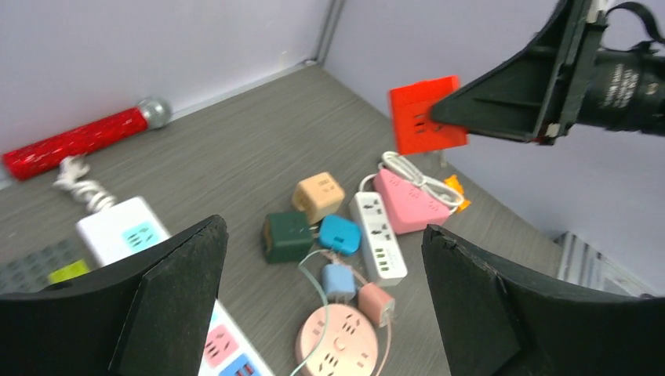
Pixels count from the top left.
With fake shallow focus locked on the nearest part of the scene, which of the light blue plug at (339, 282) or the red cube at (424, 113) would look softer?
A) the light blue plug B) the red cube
A) the light blue plug
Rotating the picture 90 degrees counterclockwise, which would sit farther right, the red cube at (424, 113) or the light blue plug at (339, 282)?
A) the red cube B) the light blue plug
B) the light blue plug
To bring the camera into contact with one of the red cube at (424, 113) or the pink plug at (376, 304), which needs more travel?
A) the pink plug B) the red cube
A) the pink plug
